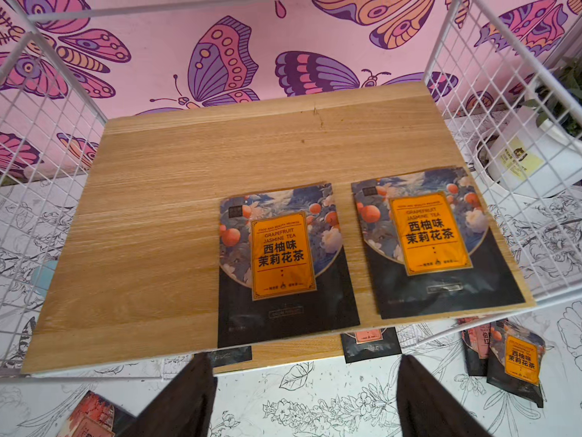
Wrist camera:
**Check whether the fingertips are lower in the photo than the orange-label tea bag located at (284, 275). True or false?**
True.

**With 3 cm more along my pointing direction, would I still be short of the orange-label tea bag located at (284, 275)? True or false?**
true

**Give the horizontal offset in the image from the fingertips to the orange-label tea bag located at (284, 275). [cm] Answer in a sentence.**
The lateral move that lines the hand up with the orange-label tea bag located at (284, 275) is 1.3 cm left.

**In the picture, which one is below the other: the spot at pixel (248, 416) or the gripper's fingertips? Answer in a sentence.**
The spot at pixel (248, 416) appears below the gripper's fingertips in the picture.

